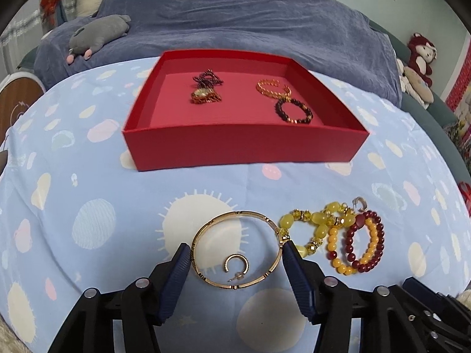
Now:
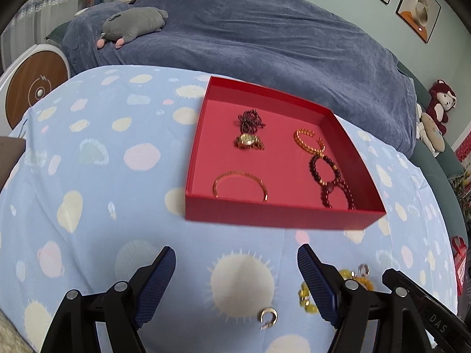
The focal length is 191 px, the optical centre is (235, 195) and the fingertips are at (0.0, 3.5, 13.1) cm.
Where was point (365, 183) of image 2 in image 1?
[338, 110]
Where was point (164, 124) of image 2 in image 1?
[124, 101]
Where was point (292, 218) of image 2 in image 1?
[254, 144]
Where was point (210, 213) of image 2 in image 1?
[159, 153]
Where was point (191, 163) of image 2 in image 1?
[135, 107]
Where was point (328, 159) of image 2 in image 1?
[296, 101]
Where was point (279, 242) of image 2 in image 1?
[242, 177]
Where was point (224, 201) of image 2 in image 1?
[169, 129]
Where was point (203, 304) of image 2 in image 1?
[156, 254]
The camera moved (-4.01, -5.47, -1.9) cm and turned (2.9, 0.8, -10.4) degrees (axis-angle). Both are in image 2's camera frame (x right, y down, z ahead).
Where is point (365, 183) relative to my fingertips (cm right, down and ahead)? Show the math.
Match in image 1: (338, 110)
Lens distortion: too large to triangulate
Estimated depth ~ 23.2 cm
Right of the camera ~ 19.0 cm
Down from the camera ~ -1.7 cm
Offset = (right, down, depth) - fingertips = (19.0, -1.7, 23.2) - (0.0, 3.5, 13.1) = (19.0, -5.2, 10.1) cm
Between the fingers? no
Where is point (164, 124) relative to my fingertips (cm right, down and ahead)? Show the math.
Match in image 1: (124, 101)
Lens distortion: too large to triangulate
Estimated depth ~ 25.3 cm
Right of the camera ~ -10.3 cm
Down from the camera ~ -10.4 cm
Offset = (right, down, depth) - fingertips = (-10.3, -10.4, 25.3) - (0.0, 3.5, 13.1) = (-10.3, -13.9, 12.2) cm
Between the fingers? no
